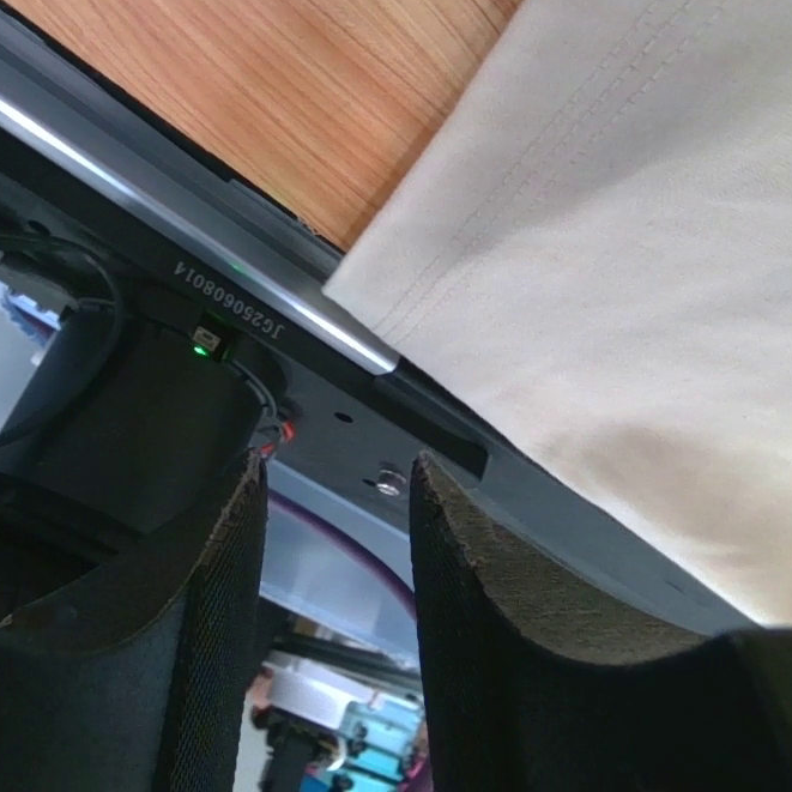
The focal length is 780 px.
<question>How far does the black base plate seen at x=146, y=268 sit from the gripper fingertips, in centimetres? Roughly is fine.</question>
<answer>8 centimetres.</answer>
